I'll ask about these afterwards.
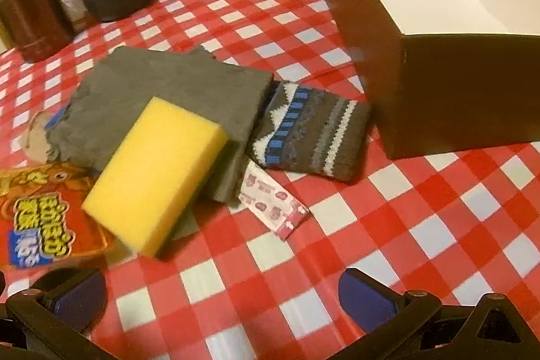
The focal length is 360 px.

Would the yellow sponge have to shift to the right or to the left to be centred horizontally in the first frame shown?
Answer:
right
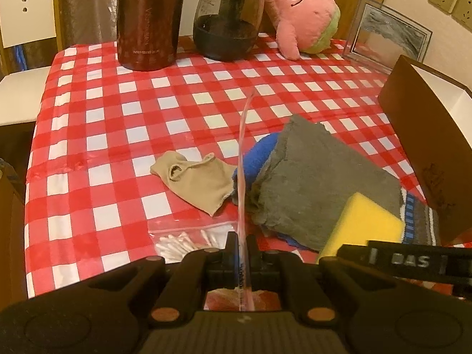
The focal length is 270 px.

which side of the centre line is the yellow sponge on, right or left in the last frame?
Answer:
right
